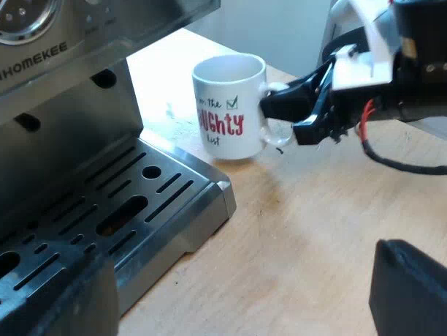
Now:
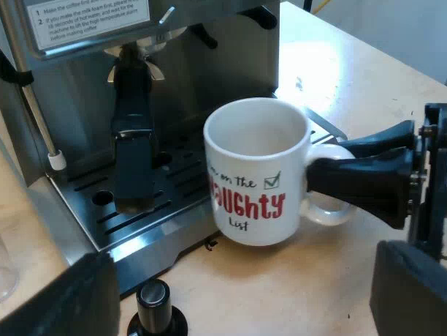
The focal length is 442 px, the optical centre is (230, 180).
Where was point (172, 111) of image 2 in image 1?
[10, 196]
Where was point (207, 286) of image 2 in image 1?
out of view
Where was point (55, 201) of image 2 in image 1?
out of view
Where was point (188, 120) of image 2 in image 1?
[35, 198]
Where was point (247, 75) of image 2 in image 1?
[100, 127]
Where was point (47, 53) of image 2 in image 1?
out of view
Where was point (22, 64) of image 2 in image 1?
out of view
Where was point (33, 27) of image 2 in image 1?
out of view
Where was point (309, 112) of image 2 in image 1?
[183, 155]
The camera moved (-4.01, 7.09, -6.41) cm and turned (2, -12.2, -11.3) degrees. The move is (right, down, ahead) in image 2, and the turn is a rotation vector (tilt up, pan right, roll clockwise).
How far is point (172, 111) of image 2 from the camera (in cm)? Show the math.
Same point in image 1: (10, 196)
Lens distortion: small
Without the rotation = (10, 196) rotated by (-2, 12.2, 11.3) degrees = (117, 178)
Shift in y = 178 - 111 = 67 px
Pixels from centre = 178 - 180 = -2 px
Depth = (focal length × move down - pixels from centre × move ahead) / shift = (442 × 7.09 - (-2) × (-6.41)) / 67 = (3133.78 - 12.82) / 67 = 3120.96 / 67 = 46.6 cm
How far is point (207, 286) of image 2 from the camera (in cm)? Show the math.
Same point in image 1: out of view, so can't triangulate
Estimated depth ≈ 40.7 cm
